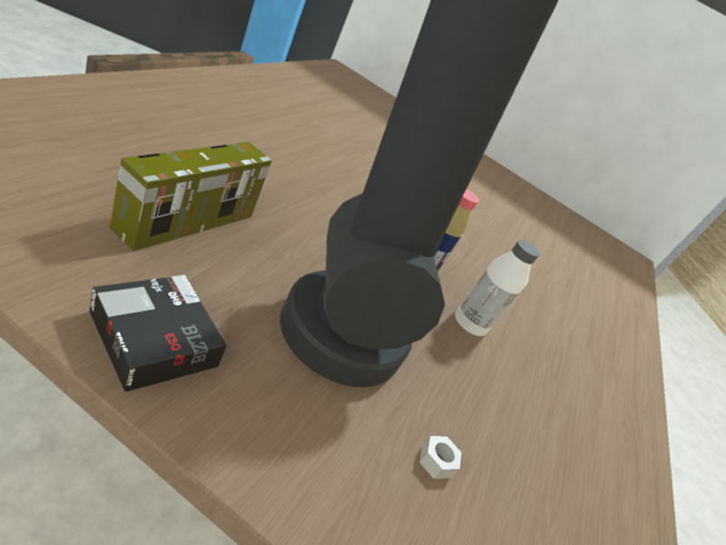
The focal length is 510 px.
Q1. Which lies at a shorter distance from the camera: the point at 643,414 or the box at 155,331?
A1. box at 155,331

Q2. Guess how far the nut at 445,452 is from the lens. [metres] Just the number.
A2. 0.476

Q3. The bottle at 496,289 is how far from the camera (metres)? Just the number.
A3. 0.615

